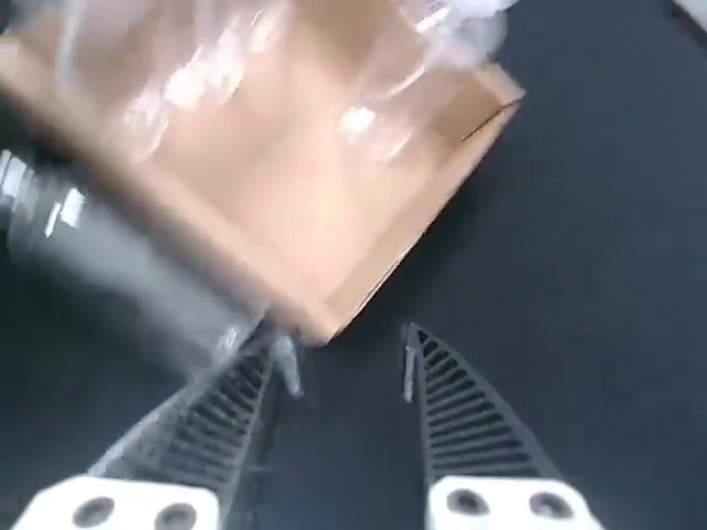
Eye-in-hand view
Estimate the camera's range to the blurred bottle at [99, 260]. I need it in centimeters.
21.0 cm, roughly.
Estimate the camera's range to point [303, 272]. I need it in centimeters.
23.5 cm, roughly.
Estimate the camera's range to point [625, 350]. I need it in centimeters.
28.6 cm, roughly.
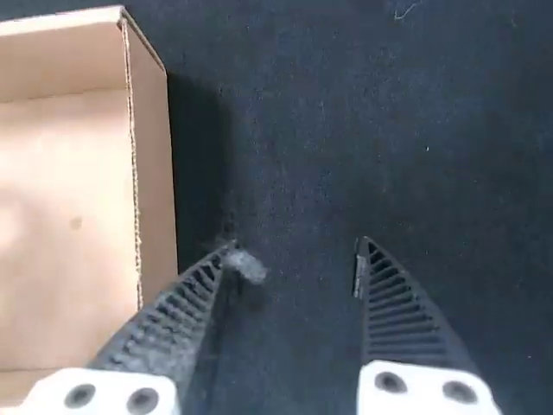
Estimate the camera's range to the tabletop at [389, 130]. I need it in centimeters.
20.2 cm, roughly.
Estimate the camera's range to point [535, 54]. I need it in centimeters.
19.9 cm, roughly.
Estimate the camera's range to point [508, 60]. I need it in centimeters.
20.1 cm, roughly.
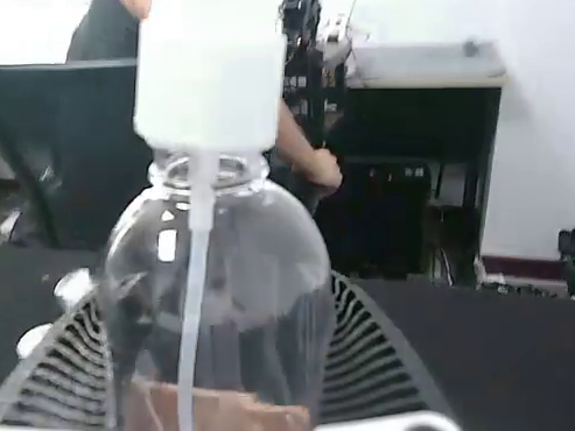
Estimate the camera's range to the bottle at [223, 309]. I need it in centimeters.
9.5 cm, roughly.
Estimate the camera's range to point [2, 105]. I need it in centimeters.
71.6 cm, roughly.
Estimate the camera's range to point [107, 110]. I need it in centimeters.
70.5 cm, roughly.
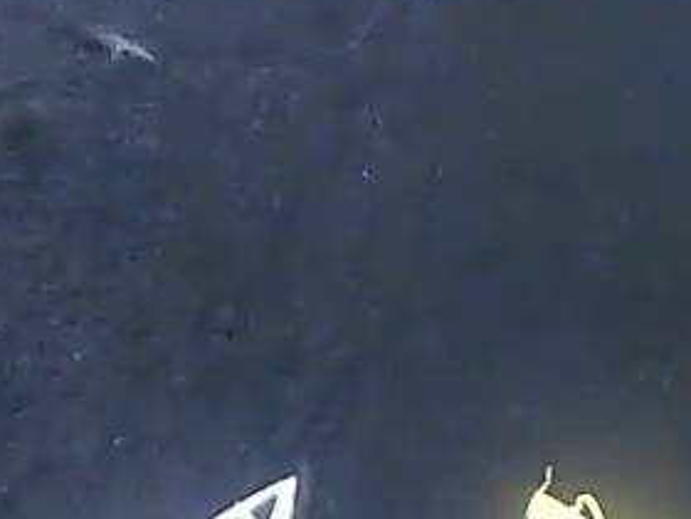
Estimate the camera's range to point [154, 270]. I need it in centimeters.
22.9 cm, roughly.
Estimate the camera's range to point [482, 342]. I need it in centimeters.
22.4 cm, roughly.
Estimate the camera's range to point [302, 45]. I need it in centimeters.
27.6 cm, roughly.
